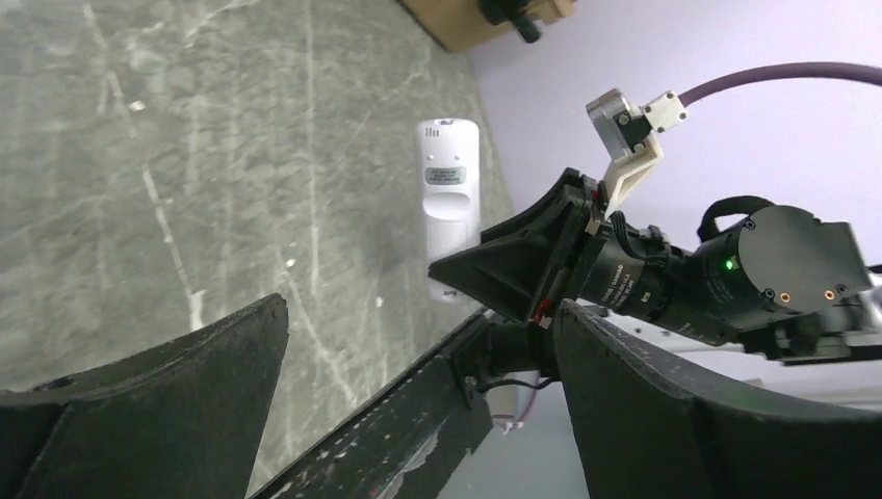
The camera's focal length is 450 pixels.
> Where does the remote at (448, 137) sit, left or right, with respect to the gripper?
Right.
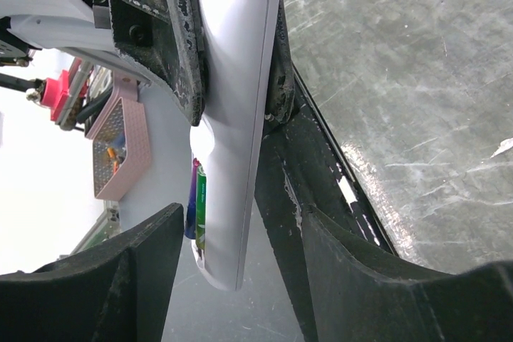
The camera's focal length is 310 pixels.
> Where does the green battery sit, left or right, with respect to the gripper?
Left.
